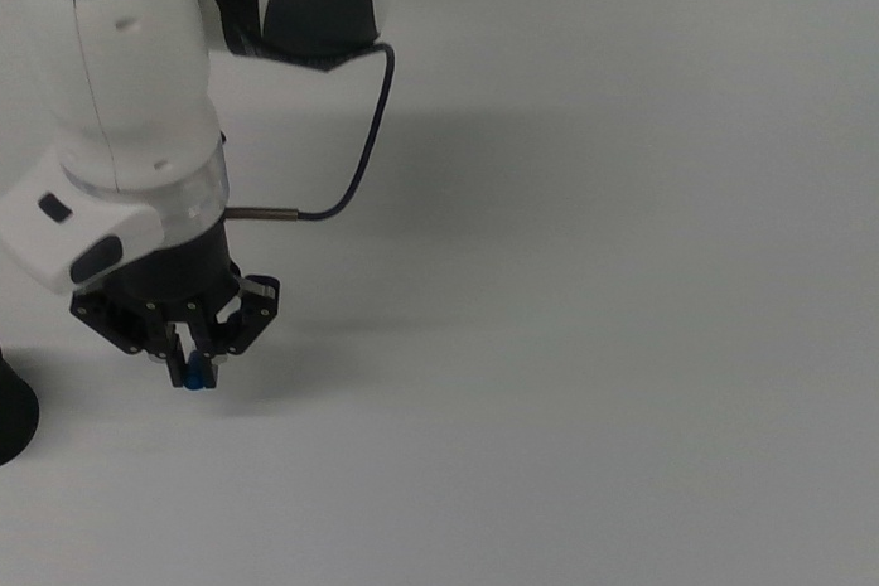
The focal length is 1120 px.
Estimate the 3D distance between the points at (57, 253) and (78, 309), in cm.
13.2
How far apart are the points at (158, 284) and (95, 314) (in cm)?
8.4
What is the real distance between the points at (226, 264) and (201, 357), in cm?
9.4
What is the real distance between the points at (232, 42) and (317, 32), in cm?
5.2
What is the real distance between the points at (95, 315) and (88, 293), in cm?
1.6
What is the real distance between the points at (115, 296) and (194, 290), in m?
0.067
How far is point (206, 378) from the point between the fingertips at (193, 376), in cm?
2.0
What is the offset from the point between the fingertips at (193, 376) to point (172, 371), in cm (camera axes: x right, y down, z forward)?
-0.9, -0.4, -2.4
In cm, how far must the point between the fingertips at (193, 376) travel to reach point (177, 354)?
3.0
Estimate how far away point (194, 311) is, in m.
0.713
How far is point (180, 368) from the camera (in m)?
0.792
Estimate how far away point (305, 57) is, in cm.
62.9
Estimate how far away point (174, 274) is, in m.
0.659
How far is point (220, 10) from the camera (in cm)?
60.0
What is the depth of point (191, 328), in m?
0.730
